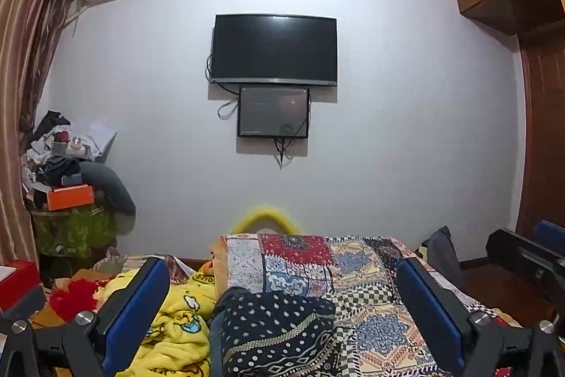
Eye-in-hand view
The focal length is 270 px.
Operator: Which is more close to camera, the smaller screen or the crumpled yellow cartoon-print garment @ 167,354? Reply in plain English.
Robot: The closer one is the crumpled yellow cartoon-print garment.
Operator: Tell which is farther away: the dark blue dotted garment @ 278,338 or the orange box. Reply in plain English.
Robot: The orange box is more distant.
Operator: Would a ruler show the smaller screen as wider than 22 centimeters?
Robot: Yes.
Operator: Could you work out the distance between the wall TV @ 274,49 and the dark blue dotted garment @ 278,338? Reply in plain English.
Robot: Just about 141.9 centimeters.
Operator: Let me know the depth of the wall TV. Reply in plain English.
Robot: 140.4 centimeters from the camera.
